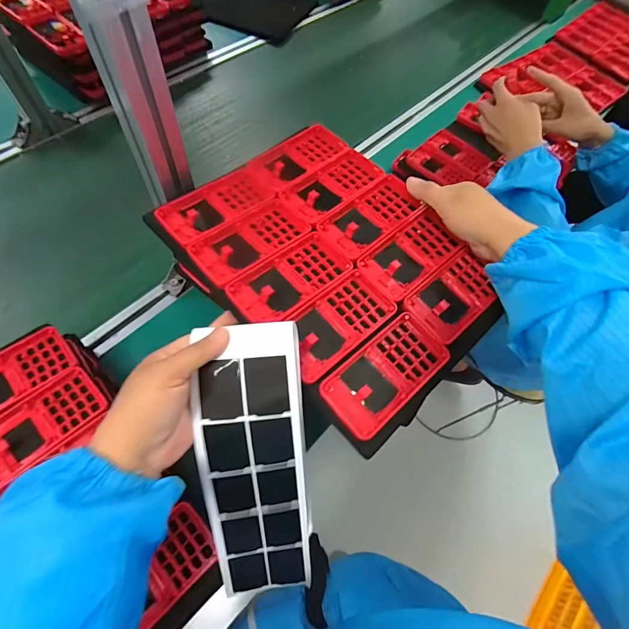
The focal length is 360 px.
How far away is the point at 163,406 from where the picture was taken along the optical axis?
24.5 centimetres

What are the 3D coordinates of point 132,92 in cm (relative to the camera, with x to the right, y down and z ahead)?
(-15.8, -19.2, 31.1)

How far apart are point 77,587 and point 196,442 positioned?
0.355 ft

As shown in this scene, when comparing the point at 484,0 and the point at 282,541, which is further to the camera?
the point at 484,0

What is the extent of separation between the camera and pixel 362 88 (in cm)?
97.0

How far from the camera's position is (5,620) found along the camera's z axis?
17.5 cm

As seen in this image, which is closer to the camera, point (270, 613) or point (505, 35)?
point (270, 613)

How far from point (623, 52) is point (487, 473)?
143.0 cm

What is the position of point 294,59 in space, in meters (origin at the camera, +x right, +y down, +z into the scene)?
(-0.051, -0.665, 0.936)

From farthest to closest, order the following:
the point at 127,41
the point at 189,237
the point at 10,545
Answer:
the point at 189,237 → the point at 127,41 → the point at 10,545

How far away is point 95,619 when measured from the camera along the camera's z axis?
0.20 m

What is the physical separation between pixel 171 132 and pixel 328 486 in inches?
34.75

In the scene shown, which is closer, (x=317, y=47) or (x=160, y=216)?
(x=160, y=216)

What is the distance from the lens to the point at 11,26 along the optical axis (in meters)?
0.76

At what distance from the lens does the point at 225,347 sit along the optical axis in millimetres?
278

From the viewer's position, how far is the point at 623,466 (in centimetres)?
21.7

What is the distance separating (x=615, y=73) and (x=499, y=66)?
0.36 m

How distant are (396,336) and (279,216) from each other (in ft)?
0.62

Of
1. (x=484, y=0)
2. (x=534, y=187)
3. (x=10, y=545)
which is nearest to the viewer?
(x=10, y=545)

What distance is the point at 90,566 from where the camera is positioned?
196 millimetres

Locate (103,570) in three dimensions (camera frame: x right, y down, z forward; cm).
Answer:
(-11.8, 14.3, 20.0)

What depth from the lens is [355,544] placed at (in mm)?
896

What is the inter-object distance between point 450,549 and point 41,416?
0.89 metres
